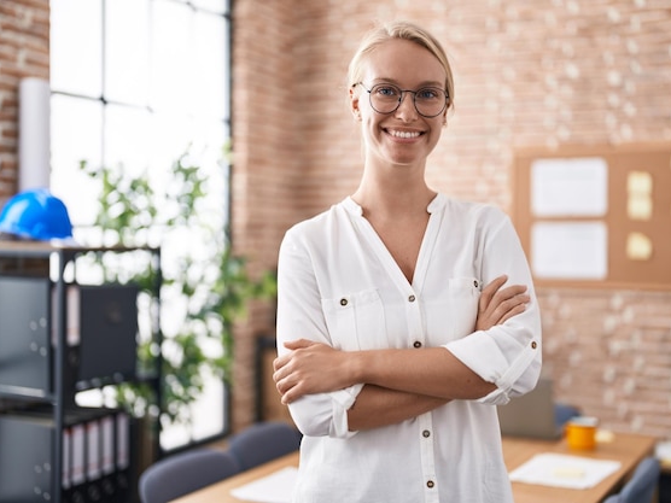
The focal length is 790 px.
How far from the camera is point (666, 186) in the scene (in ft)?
15.1

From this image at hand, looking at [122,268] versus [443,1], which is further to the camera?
[443,1]

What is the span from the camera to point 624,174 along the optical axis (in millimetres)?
4733

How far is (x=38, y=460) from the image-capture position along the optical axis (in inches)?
124

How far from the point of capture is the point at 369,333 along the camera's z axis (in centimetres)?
156

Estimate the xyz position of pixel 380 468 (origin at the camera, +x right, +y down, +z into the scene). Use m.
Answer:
(0.09, 0.41, 1.51)

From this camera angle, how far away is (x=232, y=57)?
17.6 feet

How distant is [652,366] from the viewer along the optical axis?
465 centimetres

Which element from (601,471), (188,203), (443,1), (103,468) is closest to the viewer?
(601,471)

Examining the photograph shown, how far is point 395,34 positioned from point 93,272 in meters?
2.77

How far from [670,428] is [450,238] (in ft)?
11.9

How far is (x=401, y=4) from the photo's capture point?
5.39 meters

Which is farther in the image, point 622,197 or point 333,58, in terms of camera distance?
point 333,58

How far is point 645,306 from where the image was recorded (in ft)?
15.4

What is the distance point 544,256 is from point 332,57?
6.83 ft

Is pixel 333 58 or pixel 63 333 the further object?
pixel 333 58

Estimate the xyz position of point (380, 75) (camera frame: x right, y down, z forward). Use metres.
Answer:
(0.09, -0.35, 1.56)

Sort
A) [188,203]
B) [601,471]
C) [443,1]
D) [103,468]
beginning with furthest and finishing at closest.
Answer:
1. [443,1]
2. [188,203]
3. [103,468]
4. [601,471]

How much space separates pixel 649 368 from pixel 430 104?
365 centimetres

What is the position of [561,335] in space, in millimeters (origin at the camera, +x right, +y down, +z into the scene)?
(1394, 520, 4880)

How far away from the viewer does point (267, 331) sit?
18.1 feet

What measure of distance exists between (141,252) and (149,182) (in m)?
0.39

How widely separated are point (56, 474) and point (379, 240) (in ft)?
6.73
